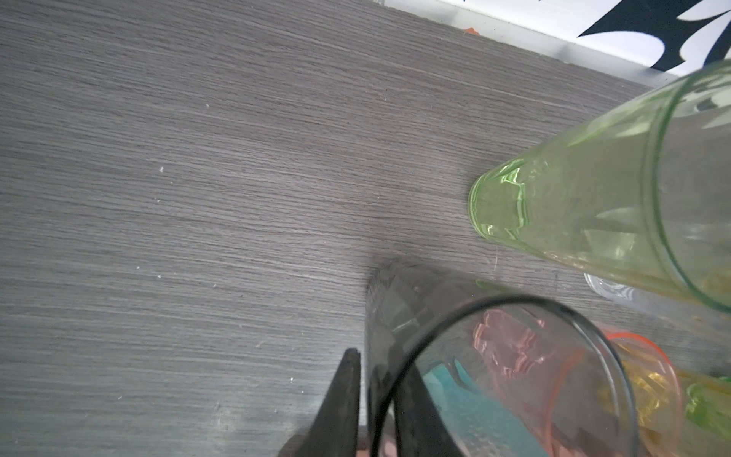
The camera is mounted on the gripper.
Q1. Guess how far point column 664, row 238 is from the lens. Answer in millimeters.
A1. 84 mm

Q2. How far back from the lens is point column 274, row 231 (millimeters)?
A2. 197 mm

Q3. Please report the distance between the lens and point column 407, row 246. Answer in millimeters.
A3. 214 mm

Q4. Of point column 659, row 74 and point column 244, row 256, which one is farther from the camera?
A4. point column 659, row 74

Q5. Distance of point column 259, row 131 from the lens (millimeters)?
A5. 196 mm

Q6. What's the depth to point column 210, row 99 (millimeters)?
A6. 191 mm

